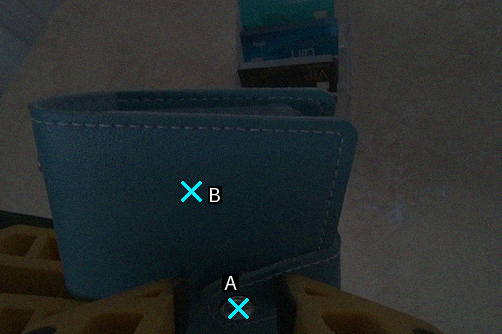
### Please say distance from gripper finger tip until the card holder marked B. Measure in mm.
approx. 34 mm

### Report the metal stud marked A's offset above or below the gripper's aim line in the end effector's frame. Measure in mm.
5 mm down

